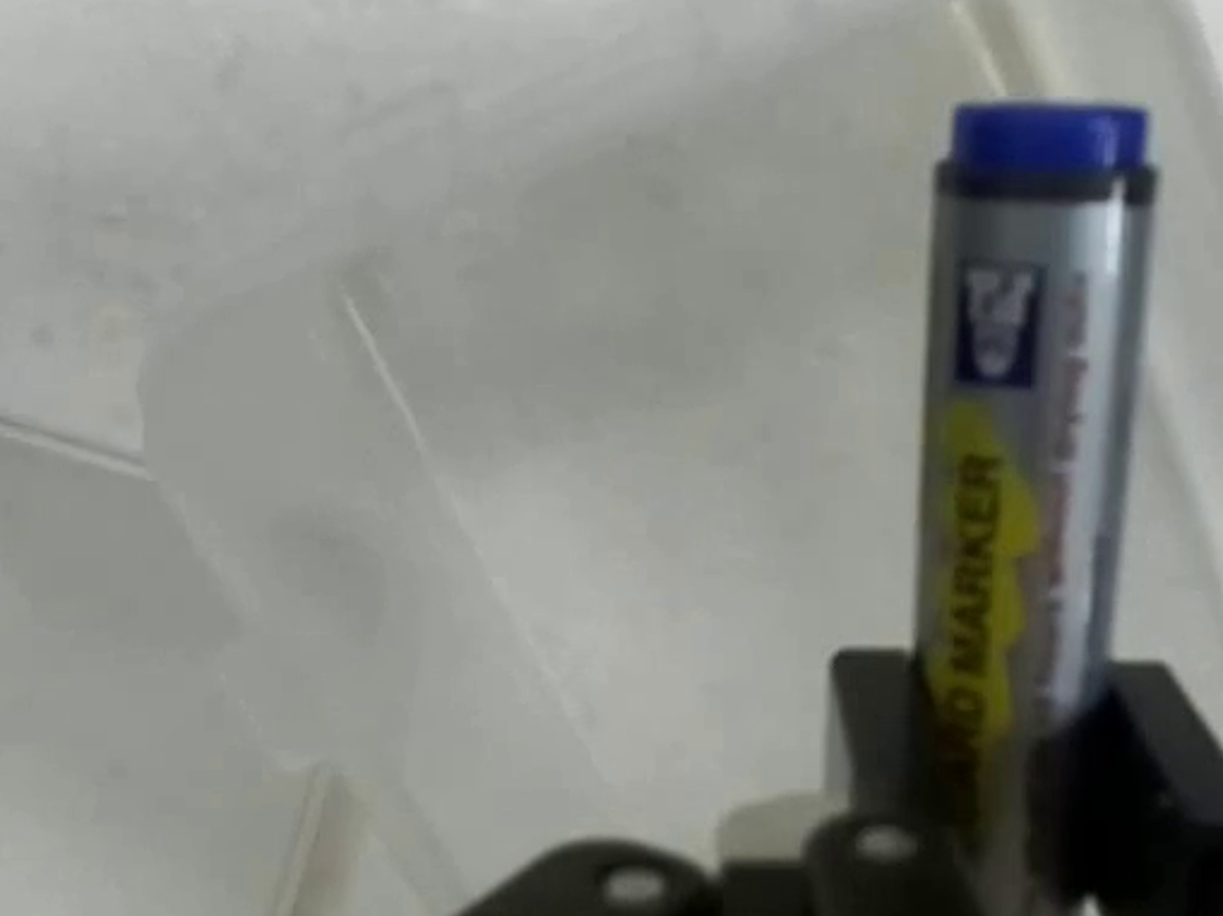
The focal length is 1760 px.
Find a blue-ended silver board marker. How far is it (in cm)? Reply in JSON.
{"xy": [1041, 200], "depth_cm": 14.1}
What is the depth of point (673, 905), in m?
0.118
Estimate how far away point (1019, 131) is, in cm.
14.1
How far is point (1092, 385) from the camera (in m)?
0.146
